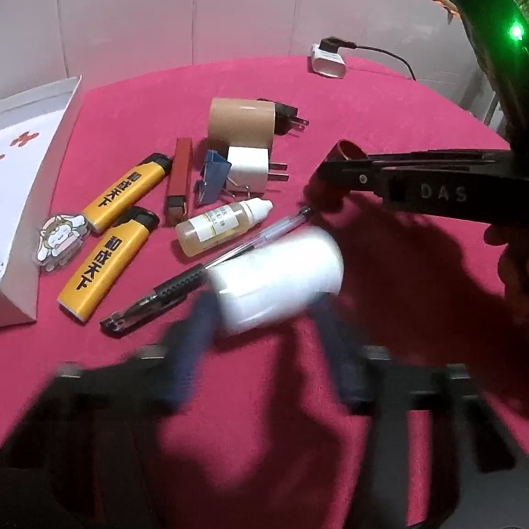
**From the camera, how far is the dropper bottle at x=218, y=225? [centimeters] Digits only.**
15.7

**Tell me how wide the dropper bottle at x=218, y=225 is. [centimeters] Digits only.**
2.0

